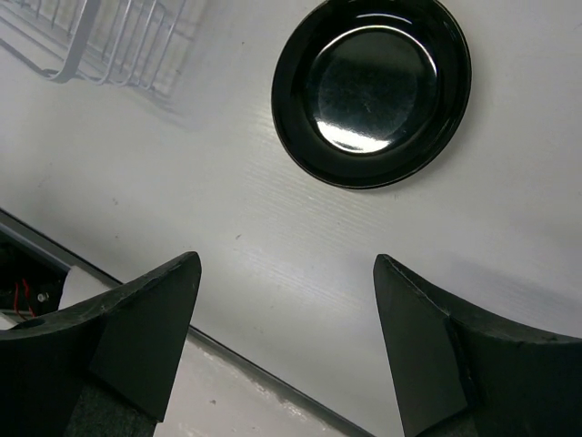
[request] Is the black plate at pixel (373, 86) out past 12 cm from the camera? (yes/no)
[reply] yes
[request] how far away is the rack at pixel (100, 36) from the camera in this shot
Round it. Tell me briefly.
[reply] Relative to the camera, the rack at pixel (100, 36) sits at a depth of 40 cm.
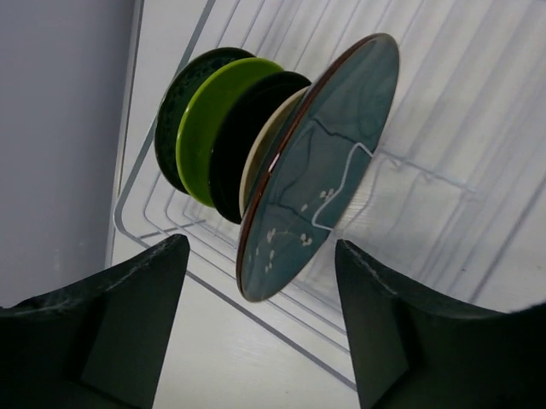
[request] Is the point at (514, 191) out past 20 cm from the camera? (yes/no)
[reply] yes
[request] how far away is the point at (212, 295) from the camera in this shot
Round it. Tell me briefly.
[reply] Relative to the camera, the point at (212, 295) sits at a depth of 42 cm.
